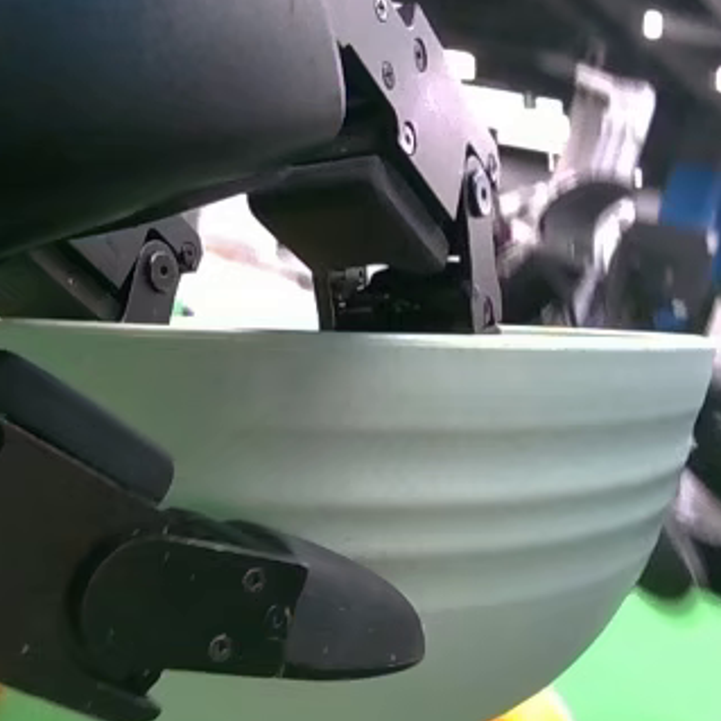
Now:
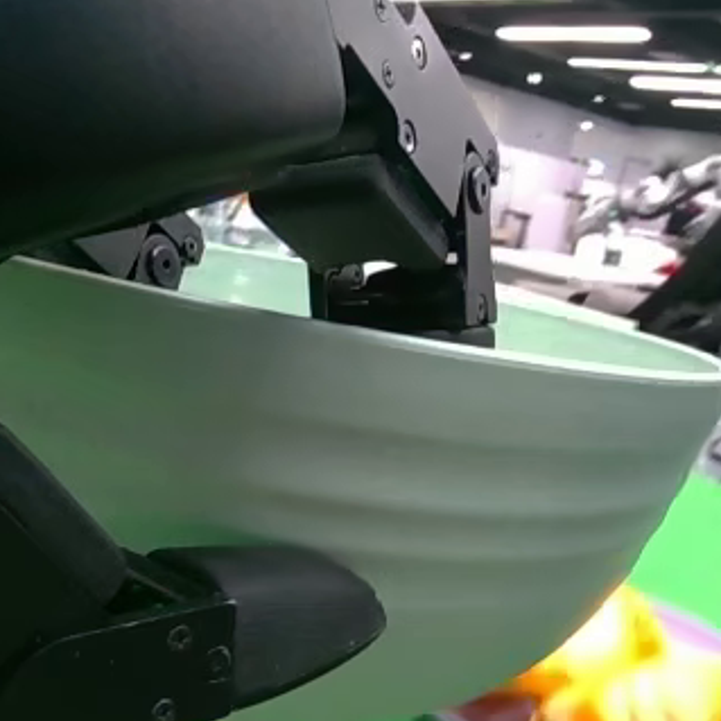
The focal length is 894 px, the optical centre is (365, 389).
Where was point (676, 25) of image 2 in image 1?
[500, 60]
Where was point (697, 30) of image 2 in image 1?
[518, 66]
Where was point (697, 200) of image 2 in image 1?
[512, 234]
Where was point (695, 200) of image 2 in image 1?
[510, 234]
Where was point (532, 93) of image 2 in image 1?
hidden
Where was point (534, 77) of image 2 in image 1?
hidden
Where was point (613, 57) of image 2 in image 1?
hidden
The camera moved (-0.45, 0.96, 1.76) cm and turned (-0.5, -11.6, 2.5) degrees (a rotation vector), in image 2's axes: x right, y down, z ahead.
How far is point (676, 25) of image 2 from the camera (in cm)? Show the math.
Same point in image 1: (500, 60)
Lens distortion: small
Corrected for the turn = (500, 60) rotated by (0.5, 11.6, -2.5) degrees = (679, 24)
Disparity in x = 679 - 676 = 3 px, too small to triangulate
Estimated depth ≈ 574.8 cm
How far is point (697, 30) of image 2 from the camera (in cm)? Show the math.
Same point in image 1: (518, 66)
Lens distortion: small
Corrected for the turn = (518, 66) rotated by (0.5, 11.6, -2.5) degrees = (699, 28)
Disparity in x = 699 - 697 = 2 px, too small to triangulate
Estimated depth ≈ 573.7 cm
